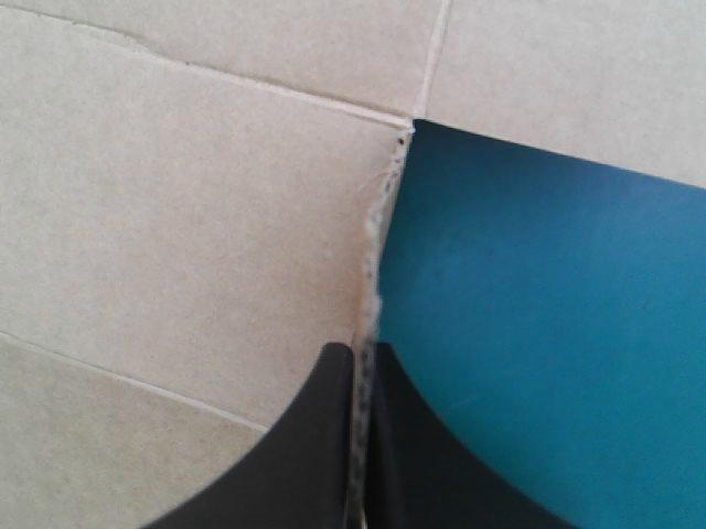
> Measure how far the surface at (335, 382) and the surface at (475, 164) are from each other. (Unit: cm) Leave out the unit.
8.4
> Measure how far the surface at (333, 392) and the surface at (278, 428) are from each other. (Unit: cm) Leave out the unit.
1.3
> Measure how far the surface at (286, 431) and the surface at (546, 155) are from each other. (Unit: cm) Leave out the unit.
10.8
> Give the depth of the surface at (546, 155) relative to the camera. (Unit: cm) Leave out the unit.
15.2
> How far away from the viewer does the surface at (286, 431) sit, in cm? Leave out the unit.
8.3
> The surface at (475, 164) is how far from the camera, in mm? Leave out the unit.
155
